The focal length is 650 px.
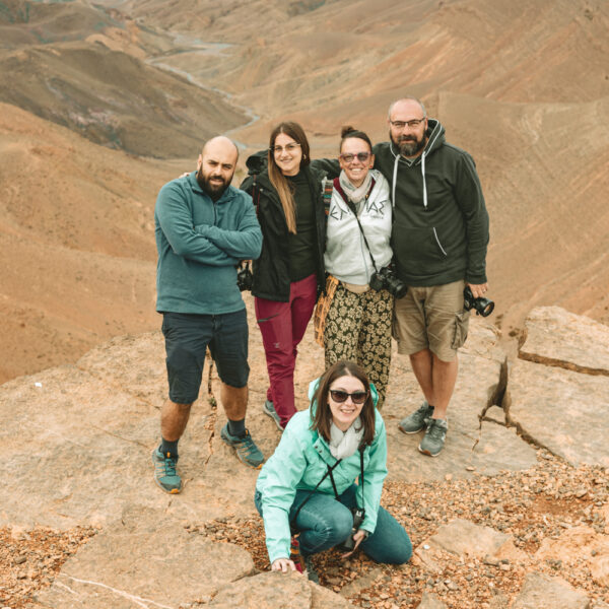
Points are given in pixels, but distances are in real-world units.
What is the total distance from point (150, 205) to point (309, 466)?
38.0 feet

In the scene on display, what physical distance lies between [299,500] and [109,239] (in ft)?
30.7

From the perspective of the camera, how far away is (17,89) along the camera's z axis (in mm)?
21891

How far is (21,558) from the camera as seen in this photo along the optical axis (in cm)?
300

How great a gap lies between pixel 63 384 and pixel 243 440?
1.83 meters

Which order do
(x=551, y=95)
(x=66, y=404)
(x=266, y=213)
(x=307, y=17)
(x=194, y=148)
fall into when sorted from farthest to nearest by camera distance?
(x=307, y=17) → (x=194, y=148) → (x=551, y=95) → (x=66, y=404) → (x=266, y=213)

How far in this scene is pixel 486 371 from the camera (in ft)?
16.8

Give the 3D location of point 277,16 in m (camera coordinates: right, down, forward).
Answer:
(-2.61, -27.91, 62.91)

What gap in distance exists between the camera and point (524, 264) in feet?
35.1

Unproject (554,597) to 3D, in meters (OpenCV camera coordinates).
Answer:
(1.02, 1.20, 2.65)

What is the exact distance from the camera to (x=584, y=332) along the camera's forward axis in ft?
18.7

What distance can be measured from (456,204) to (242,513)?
197 centimetres

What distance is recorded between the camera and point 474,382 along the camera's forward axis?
4.93m

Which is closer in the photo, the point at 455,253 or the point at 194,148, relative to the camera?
the point at 455,253

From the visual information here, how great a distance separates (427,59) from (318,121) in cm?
628

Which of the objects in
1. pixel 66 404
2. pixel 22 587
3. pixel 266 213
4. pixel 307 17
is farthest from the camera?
pixel 307 17

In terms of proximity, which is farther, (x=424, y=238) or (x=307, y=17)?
(x=307, y=17)

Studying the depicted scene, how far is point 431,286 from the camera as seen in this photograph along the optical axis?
11.6 feet

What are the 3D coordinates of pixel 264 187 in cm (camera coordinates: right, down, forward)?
(-21, -60, 332)

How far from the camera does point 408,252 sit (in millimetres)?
3438

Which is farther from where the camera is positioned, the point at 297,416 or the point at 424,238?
the point at 424,238

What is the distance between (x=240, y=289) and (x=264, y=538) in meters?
1.28

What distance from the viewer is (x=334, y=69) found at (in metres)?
36.1
